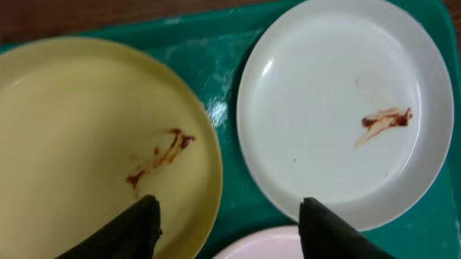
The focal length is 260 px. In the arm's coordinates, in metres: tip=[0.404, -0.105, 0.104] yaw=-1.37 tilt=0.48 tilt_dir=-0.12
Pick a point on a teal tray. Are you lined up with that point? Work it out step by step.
Teal tray: pixel (201, 42)
Spot straight below the gripper: (207, 162)
Gap right in the picture: about -0.005 m
Gap up in the picture: about 0.092 m
Picture right, in the arm's axes = (cos(yaw), sin(yaw)) = (cos(-1.37), sin(-1.37)) = (0.199, -0.980)
Picture up, in the arm's axes = (-sin(yaw), cos(yaw)) = (0.980, 0.199)
Move = gap right * picture right + gap up * picture up = -0.005 * (0.199, -0.980) + 0.092 * (0.980, 0.199) = (0.089, 0.023) m
Goal = tip + move = (0.404, -0.105) + (0.089, 0.023) = (0.493, -0.082) m
Length of the move = sqrt(0.089^2 + 0.023^2) = 0.092 m
Lined up (within 0.02 m)? 0.092 >= 0.02, so no
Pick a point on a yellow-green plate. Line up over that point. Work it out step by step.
Yellow-green plate: pixel (86, 108)
Spot straight below the gripper: (207, 162)
Gap right in the picture: about -0.088 m
Gap up in the picture: about 0.040 m
Picture right, in the arm's axes = (cos(yaw), sin(yaw)) = (cos(-1.37), sin(-1.37)) = (0.199, -0.980)
Picture up, in the arm's axes = (-sin(yaw), cos(yaw)) = (0.980, 0.199)
Move = gap right * picture right + gap up * picture up = -0.088 * (0.199, -0.980) + 0.040 * (0.980, 0.199) = (0.022, 0.094) m
Goal = tip + move = (0.404, -0.105) + (0.022, 0.094) = (0.426, -0.011) m
Length of the move = sqrt(0.022^2 + 0.094^2) = 0.097 m
Lined up before the move (within 0.02 m)? 0.097 >= 0.02, so no
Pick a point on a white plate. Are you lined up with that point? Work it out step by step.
White plate: pixel (344, 62)
Spot straight below the gripper: (207, 162)
Gap right in the picture: about 0.116 m
Gap up in the picture: about 0.082 m
Picture right, in the arm's axes = (cos(yaw), sin(yaw)) = (cos(-1.37), sin(-1.37)) = (0.199, -0.980)
Picture up, in the arm's axes = (-sin(yaw), cos(yaw)) = (0.980, 0.199)
Move = gap right * picture right + gap up * picture up = 0.116 * (0.199, -0.980) + 0.082 * (0.980, 0.199) = (0.103, -0.097) m
Goal = tip + move = (0.404, -0.105) + (0.103, -0.097) = (0.507, -0.202) m
Length of the move = sqrt(0.103^2 + (-0.097)^2) = 0.141 m
Lined up (within 0.02 m)? 0.141 >= 0.02, so no
